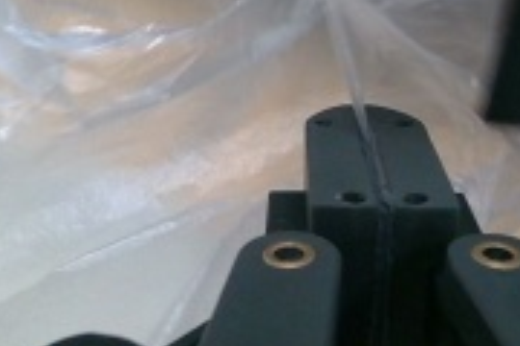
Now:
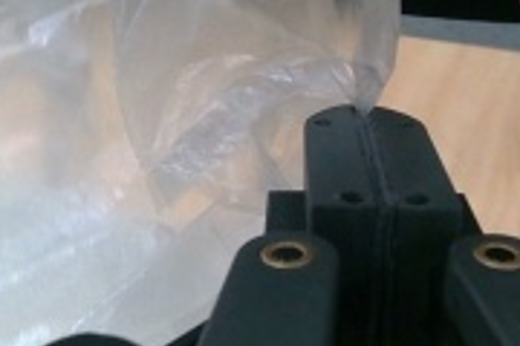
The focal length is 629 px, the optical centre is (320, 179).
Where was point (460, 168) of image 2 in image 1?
hidden
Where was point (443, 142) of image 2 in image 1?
hidden
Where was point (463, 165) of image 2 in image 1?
hidden
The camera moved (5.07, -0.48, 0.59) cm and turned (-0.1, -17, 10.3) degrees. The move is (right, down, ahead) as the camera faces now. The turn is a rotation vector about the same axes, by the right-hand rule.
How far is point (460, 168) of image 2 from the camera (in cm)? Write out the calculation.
Same point in image 1: hidden, so can't triangulate
Depth by eye ~ 39.0 cm
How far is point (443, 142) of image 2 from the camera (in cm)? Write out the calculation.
Same point in image 1: hidden, so can't triangulate
Depth by eye ~ 41.1 cm
